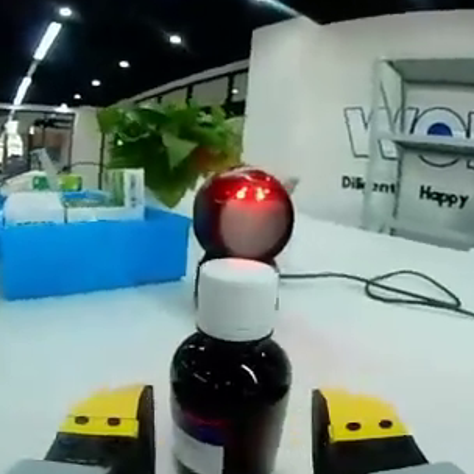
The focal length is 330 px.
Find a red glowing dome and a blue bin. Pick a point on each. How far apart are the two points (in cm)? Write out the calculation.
Red glowing dome: at (242, 211), depth: about 27.3 cm
Blue bin: at (88, 247), depth: about 31.0 cm
Gap in the image plane: about 16.0 cm
Depth gap = 31.0 - 27.3 = 3.7 cm
Straight-line distance = sqrt(gap in the image plane^2 + depth gap^2) = sqrt(16.0^2 + 3.7^2) = 16.4 cm
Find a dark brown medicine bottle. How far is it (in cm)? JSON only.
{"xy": [231, 395], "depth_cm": 10.1}
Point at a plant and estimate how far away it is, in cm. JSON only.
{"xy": [169, 145], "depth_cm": 57.8}
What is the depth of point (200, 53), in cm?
400.0
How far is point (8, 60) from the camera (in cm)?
373.6
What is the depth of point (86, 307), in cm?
28.6
